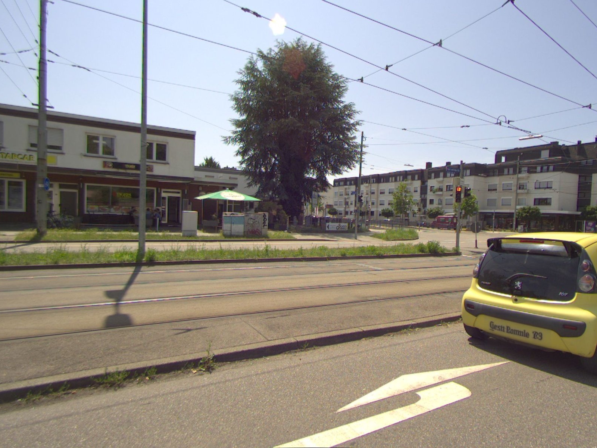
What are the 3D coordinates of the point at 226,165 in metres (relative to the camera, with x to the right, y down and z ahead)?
(-11.39, -8.89, 59.03)

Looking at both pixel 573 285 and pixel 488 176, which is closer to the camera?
pixel 573 285

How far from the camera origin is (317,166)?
36396mm

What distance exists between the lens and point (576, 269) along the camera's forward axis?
12.4 feet

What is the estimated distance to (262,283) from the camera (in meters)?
7.75

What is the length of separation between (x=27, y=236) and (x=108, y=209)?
1013cm

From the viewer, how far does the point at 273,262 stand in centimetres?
1102

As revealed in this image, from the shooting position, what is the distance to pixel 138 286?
23.2 feet

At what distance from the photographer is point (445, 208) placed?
247 feet

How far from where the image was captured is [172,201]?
33.4 meters

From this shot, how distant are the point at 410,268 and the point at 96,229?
18.1 m

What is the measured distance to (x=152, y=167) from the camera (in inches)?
1031

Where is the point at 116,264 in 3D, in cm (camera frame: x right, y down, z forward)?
(-458, 99, 951)

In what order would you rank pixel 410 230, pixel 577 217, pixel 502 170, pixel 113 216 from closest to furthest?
pixel 113 216
pixel 410 230
pixel 577 217
pixel 502 170

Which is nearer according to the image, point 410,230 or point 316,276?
point 316,276

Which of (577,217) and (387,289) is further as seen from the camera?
(577,217)

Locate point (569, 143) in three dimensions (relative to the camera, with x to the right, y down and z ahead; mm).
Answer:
(49119, -14052, 64235)

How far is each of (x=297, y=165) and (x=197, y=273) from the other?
30396 millimetres

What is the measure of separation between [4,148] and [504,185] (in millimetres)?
72040

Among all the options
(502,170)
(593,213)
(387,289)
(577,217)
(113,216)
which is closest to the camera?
(387,289)

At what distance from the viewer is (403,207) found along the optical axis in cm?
7671

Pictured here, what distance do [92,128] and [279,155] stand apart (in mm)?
16892

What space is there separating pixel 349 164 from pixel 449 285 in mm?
32427
